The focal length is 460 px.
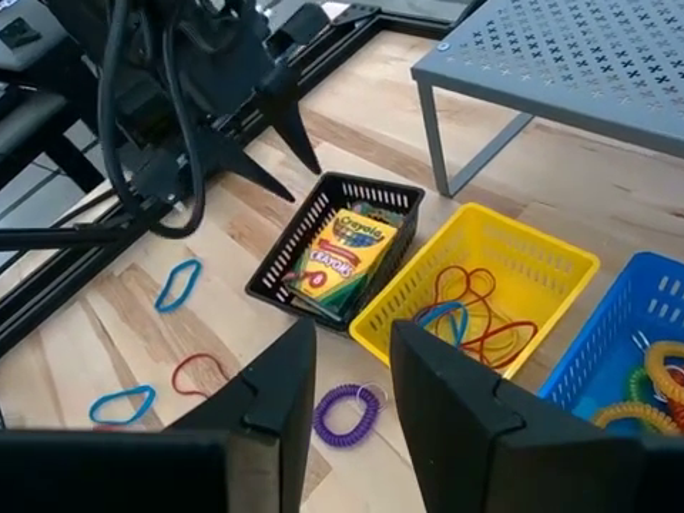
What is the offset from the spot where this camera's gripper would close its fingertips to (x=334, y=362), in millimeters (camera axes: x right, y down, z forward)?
(-11, 75, 301)

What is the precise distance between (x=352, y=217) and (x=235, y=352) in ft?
0.574

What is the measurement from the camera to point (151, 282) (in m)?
0.543

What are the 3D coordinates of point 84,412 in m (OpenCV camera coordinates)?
(-0.265, 0.160, 0.456)

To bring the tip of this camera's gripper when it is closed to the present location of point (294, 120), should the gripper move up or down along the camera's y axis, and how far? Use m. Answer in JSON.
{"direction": "up", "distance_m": 0.120}

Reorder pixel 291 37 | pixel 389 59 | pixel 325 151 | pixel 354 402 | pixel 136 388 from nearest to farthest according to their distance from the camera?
pixel 291 37, pixel 354 402, pixel 136 388, pixel 325 151, pixel 389 59

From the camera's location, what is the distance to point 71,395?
47.5 cm

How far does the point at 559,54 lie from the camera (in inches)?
12.83

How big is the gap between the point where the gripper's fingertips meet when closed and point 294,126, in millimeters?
263

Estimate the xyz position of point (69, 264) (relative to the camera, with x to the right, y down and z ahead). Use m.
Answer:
(-0.362, 0.010, 0.588)

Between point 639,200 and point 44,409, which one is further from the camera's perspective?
point 44,409

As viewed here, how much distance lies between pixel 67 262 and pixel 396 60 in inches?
20.86

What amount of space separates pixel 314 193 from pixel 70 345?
34.0 cm

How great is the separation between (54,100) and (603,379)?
93.7cm

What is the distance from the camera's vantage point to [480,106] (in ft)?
1.806

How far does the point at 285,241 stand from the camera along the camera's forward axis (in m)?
0.444

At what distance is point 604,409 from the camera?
31.7 cm

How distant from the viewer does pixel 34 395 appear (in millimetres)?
491

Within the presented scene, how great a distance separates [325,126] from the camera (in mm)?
621

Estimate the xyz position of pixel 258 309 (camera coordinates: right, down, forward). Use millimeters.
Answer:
(-86, 55, 470)

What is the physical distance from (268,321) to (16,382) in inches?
12.66

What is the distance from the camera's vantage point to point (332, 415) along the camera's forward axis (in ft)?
1.252

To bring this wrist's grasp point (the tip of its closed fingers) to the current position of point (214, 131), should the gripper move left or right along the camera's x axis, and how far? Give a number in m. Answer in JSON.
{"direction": "left", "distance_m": 0.092}

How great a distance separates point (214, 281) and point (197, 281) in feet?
0.077

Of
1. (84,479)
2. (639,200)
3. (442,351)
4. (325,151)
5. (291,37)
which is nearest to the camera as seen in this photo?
(84,479)

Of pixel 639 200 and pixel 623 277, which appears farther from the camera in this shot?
pixel 639 200

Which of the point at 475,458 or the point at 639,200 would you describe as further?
the point at 639,200
